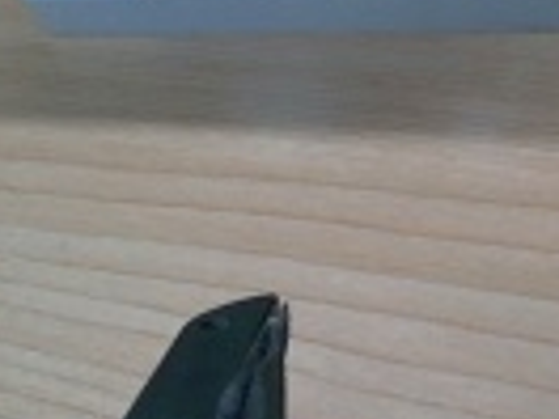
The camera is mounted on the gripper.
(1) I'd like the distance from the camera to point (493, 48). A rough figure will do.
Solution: 21 cm.
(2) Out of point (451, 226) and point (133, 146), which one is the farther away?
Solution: Point (133, 146).
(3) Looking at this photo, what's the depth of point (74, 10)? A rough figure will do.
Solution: 29 cm.
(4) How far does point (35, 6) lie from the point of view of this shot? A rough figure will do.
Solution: 30 cm.
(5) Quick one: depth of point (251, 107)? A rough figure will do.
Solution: 23 cm.
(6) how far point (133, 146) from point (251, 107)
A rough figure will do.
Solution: 3 cm.
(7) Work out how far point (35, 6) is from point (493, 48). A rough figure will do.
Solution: 15 cm.
